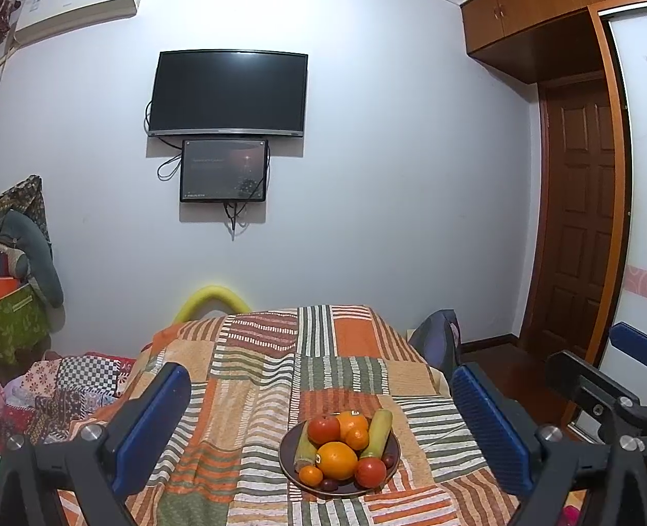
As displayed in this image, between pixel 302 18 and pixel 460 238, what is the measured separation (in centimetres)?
156.6

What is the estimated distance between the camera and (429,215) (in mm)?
1726

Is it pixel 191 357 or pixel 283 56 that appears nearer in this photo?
pixel 191 357

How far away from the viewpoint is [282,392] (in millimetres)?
600

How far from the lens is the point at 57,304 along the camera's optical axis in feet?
3.859

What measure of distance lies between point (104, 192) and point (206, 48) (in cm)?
86.3

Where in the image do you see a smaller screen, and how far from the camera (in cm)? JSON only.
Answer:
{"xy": [225, 170], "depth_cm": 132.2}

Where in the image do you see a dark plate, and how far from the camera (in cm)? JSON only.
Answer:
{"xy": [286, 463], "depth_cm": 41.7}

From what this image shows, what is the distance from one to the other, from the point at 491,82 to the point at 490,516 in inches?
89.71

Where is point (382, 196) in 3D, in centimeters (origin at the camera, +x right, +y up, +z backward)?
(30.9, 35.2, -162.5)

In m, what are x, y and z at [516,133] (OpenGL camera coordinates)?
(1.353, 0.923, -1.804)

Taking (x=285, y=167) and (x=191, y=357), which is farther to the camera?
(x=285, y=167)

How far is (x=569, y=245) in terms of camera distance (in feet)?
5.362

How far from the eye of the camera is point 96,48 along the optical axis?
1043 mm

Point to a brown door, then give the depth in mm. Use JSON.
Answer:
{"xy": [578, 215], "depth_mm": 1557}

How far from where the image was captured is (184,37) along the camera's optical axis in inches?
46.52

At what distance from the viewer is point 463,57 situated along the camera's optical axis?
1583 millimetres

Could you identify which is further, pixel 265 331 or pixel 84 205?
pixel 84 205

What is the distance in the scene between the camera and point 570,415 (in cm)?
99.2

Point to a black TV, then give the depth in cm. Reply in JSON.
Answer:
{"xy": [229, 94], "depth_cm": 126.0}

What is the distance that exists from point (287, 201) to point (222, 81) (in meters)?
0.669
